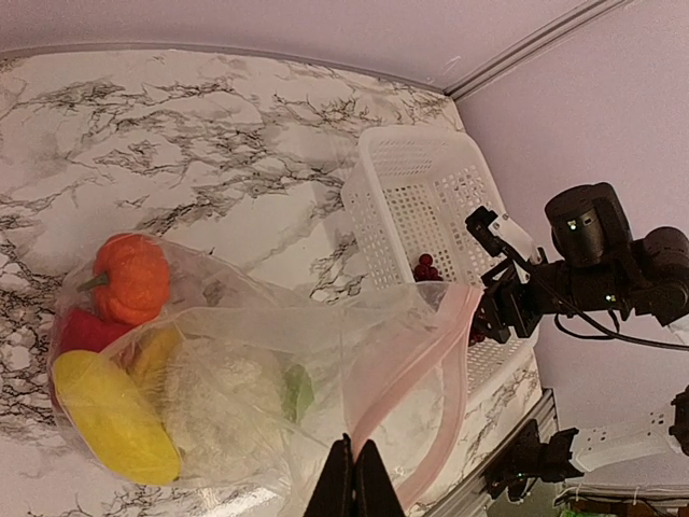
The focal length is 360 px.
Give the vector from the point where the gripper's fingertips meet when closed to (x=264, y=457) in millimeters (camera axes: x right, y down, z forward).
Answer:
(-67, 91, 150)

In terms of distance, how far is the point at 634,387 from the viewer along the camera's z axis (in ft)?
1.870

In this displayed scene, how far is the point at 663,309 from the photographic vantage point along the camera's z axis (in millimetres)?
240

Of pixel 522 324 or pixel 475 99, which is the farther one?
pixel 475 99

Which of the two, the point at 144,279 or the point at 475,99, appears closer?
the point at 144,279

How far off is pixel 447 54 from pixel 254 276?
1.849 ft

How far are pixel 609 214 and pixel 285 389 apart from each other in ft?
1.010

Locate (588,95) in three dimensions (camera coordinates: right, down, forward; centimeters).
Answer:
(46.2, -33.2, 55.2)

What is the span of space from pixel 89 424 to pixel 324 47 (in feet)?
1.909

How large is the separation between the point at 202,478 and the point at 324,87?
1.730ft

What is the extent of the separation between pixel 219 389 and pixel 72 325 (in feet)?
0.403

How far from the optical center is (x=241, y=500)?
30.8 centimetres

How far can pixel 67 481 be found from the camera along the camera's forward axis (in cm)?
21.6

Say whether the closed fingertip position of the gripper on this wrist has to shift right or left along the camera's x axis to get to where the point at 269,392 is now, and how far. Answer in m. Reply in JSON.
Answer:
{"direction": "left", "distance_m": 0.061}

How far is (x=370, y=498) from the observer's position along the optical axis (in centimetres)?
6.4

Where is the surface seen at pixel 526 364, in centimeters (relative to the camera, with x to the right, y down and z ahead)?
(36.5, 20.5, 67.7)

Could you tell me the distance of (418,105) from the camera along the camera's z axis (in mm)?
655

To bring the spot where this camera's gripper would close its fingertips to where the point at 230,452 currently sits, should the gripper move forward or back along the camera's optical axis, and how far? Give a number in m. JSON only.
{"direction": "forward", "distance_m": 0.138}

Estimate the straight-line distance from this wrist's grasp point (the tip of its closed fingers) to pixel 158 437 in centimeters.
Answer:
18.7

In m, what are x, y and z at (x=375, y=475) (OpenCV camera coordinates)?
(0.005, 0.047, 0.073)

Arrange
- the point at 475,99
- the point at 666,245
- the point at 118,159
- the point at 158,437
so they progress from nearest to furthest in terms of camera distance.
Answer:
the point at 158,437 < the point at 666,245 < the point at 118,159 < the point at 475,99

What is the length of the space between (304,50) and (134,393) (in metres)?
0.532

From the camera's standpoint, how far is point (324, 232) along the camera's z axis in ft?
1.483

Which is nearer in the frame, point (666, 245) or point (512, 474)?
point (666, 245)

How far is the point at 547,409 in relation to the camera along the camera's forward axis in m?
0.696

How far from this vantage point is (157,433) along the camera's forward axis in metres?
0.207

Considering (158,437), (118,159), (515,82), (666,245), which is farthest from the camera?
(515,82)
